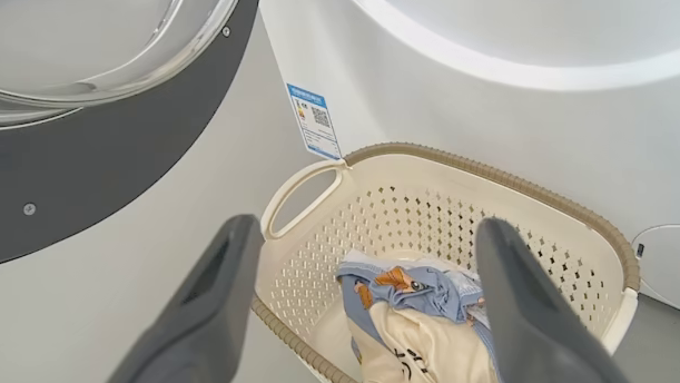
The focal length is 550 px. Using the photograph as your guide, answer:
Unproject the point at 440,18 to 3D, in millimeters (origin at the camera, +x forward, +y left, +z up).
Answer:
(447, -84, 143)

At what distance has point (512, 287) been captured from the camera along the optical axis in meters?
0.084

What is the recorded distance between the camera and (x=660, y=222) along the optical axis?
41.5 cm

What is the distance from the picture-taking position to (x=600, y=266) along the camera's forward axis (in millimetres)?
423

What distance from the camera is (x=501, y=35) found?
1.374ft

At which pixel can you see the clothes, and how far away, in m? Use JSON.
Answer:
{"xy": [419, 344], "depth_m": 0.426}

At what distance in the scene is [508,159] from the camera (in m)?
0.480

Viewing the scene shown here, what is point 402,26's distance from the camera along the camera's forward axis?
0.469 meters

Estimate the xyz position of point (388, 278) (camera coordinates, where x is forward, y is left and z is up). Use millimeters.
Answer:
(455, -40, -71)

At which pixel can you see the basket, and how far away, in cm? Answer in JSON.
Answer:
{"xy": [419, 209], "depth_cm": 55.7}

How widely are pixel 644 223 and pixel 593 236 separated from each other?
44 mm

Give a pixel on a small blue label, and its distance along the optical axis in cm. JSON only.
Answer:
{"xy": [312, 123], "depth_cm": 67.5}

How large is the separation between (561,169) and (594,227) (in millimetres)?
55

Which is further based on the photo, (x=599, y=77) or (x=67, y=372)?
(x=67, y=372)

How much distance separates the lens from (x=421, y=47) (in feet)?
1.521

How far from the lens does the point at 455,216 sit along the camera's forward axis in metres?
0.532

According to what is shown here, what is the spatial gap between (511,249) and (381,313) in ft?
1.220

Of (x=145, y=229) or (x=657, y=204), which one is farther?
(x=145, y=229)

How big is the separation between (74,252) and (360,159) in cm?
41.9

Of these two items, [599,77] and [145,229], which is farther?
[145,229]
